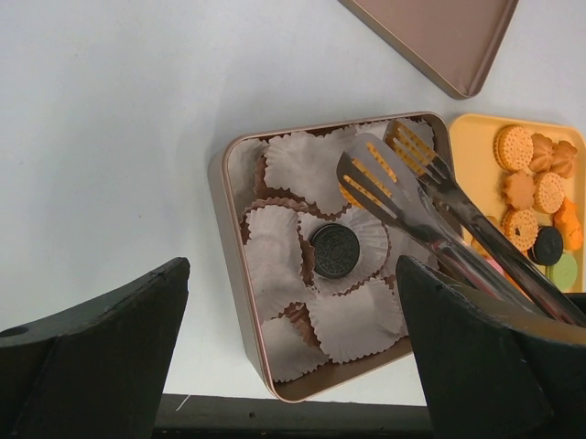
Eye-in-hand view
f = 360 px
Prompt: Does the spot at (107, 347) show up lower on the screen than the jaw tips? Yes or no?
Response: Yes

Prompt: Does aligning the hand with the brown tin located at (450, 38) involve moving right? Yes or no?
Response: Yes

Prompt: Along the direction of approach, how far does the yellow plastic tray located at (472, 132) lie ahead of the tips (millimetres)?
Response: Approximately 221 millimeters

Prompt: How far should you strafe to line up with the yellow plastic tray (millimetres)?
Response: Right by 184 millimeters

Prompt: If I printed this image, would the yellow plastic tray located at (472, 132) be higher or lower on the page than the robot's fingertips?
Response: Higher

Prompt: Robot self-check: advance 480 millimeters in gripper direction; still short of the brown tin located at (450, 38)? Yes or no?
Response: No

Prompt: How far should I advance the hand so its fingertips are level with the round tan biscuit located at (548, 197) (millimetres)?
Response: Approximately 191 millimeters

